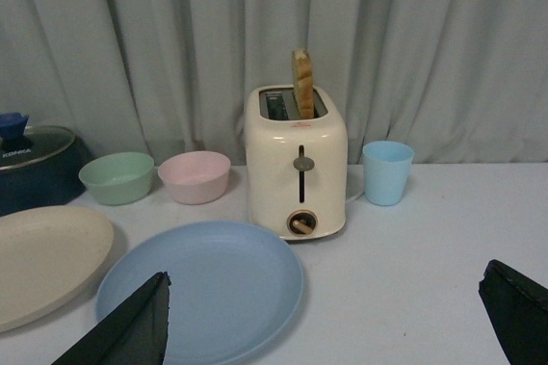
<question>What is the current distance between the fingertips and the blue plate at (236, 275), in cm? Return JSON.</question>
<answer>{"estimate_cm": 38}</answer>
